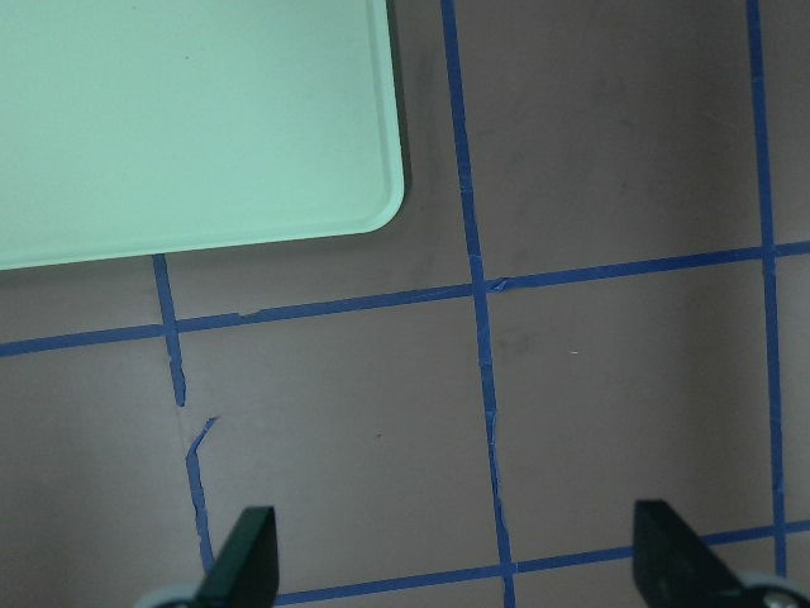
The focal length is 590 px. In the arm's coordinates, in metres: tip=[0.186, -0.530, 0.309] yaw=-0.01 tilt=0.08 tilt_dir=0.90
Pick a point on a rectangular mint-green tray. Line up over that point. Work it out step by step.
Rectangular mint-green tray: pixel (175, 126)
Going straight down, the gripper lands at: (408, 360)
Error right in the picture ≈ -0.170 m
Error up in the picture ≈ 0.184 m
Picture right, in the arm's axes = (cos(yaw), sin(yaw)) = (cos(-0.01), sin(-0.01)) = (1.000, -0.010)
Picture up, in the arm's axes = (-sin(yaw), cos(yaw)) = (0.010, 1.000)
Move = error right × picture right + error up × picture up = -0.170 × (1.000, -0.010) + 0.184 × (0.010, 1.000) = (-0.168, 0.186) m
New position = tip + move = (0.186, -0.530) + (-0.168, 0.186) = (0.018, -0.344) m
Length of the move = √((-0.168)² + 0.186²) = 0.251 m
Already lined up (within 0.02 m)? 0.251 ≥ 0.02, so no
